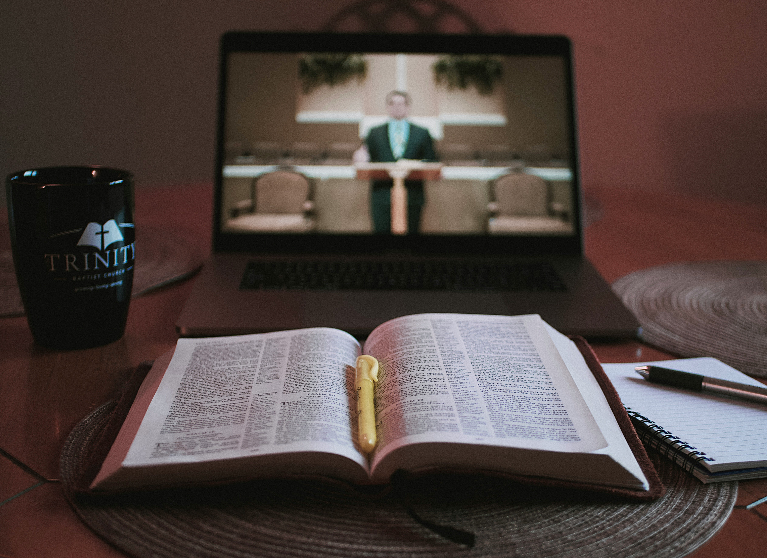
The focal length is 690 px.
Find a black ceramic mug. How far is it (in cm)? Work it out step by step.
Location: (73, 252)
Endpoints: (67, 166), (80, 347)
Size in the image = sqrt((80 - 67)**2 + (347 - 166)**2) = 181 px
Real size ~ 12.5 cm
Distance = focal length * real size / size in the image = 690 * 12.5 / 181 = 47.7 cm
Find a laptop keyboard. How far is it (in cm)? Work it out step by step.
Location: (403, 276)
Endpoints: (242, 276), (560, 278)
Size in the image = sqrt((560 - 242)**2 + (278 - 276)**2) = 318 px
Real size ~ 28.5 cm
Distance = focal length * real size / size in the image = 690 * 28.5 / 318 = 61.8 cm
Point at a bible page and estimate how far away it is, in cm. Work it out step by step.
Location: (254, 399)
Endpoints: (141, 422), (353, 379)
Size in the image = sqrt((353 - 141)**2 + (422 - 379)**2) = 216 px
Real size ~ 12.4 cm
Distance = focal length * real size / size in the image = 690 * 12.4 / 216 = 39.6 cm
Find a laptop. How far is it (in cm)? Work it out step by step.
Location: (395, 185)
Endpoints: (215, 182), (579, 189)
Size in the image = sqrt((579 - 215)**2 + (189 - 182)**2) = 364 px
Real size ~ 36.1 cm
Distance = focal length * real size / size in the image = 690 * 36.1 / 364 = 68.4 cm
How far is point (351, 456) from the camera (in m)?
0.355
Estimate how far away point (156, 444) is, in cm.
36.3
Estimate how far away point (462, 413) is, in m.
0.379
